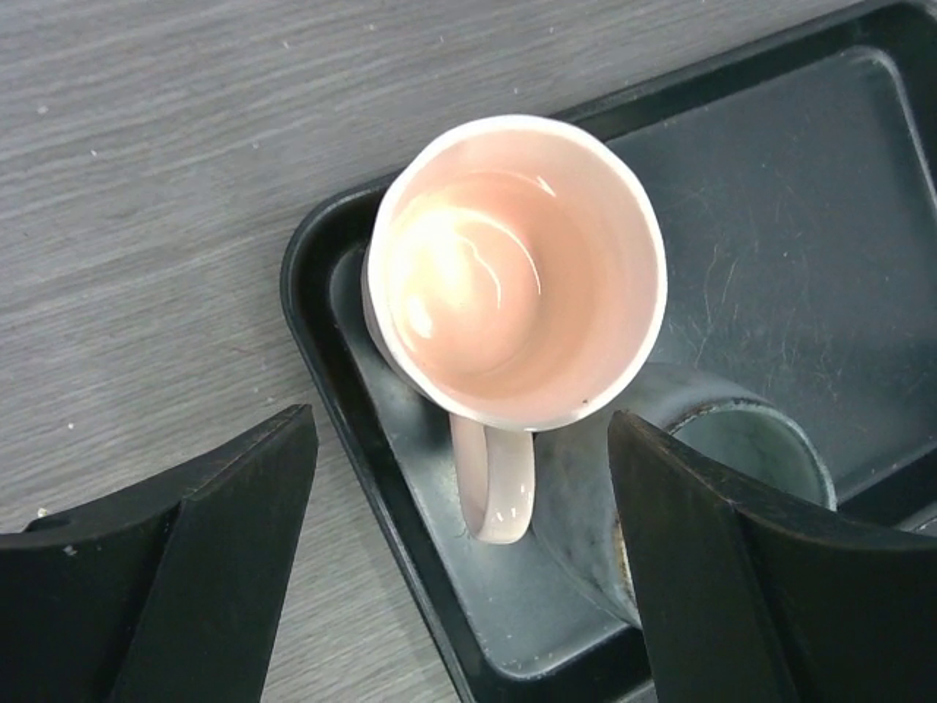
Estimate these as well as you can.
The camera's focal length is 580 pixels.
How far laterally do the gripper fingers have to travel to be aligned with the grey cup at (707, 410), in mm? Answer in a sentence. Measured sideways from the fingers, the position of the grey cup at (707, 410) is 75 millimeters to the right.
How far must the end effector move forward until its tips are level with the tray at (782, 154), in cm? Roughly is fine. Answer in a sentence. Only counting the approach direction, the tray at (782, 154) is forward of the fingertip plane by 17 centimeters.
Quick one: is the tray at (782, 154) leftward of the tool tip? No
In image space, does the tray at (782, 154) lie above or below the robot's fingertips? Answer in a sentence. In the picture, the tray at (782, 154) is above the robot's fingertips.
